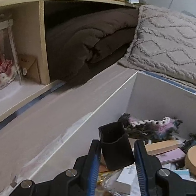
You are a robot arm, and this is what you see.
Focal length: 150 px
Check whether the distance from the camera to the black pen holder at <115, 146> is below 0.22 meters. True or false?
true
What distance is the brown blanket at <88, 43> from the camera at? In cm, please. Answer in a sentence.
Seen from the camera, the brown blanket at <88, 43> lies at a depth of 41.4 centimeters.
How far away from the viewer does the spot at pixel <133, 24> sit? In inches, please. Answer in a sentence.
Along the camera's viewing axis, the spot at pixel <133, 24> is 24.4 inches out.
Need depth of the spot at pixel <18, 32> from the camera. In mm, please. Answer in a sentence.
From the lens, the spot at pixel <18, 32> is about 382 millimeters away.
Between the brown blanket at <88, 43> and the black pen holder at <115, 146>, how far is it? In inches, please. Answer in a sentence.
The vector from the black pen holder at <115, 146> to the brown blanket at <88, 43> has a length of 14.5 inches.
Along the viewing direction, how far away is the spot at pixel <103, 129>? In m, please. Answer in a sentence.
Looking through the camera, the spot at pixel <103, 129> is about 0.116 meters away.
